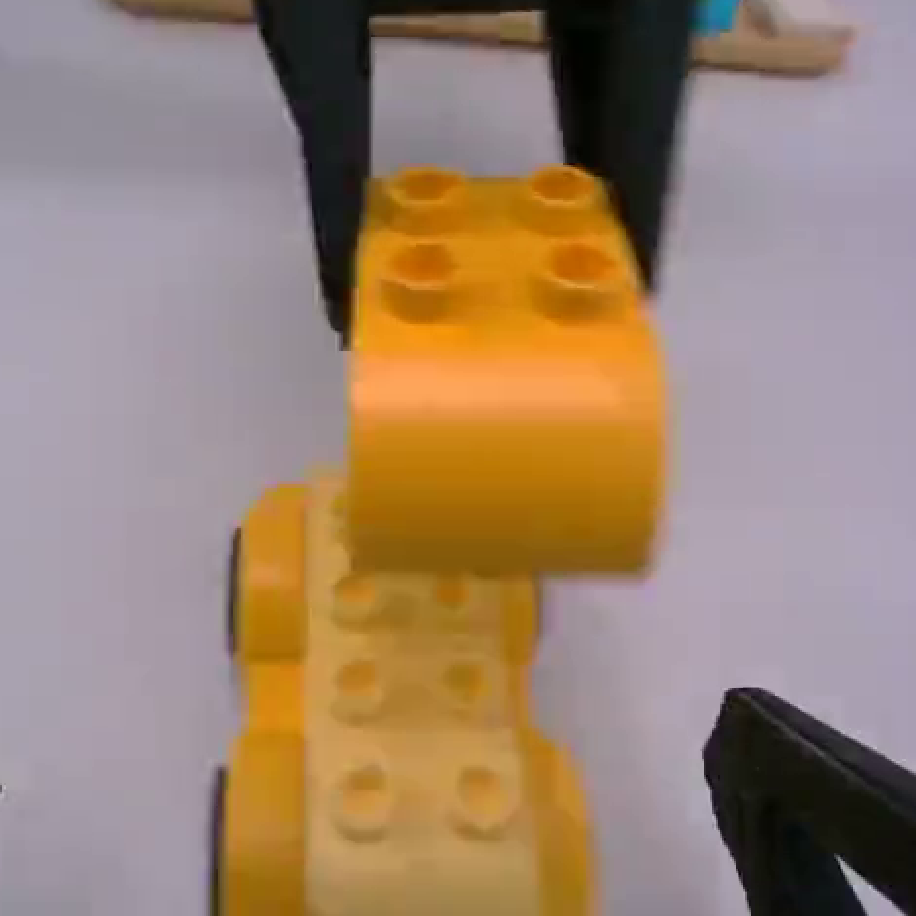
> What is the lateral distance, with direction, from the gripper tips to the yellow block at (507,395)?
0.015 m right
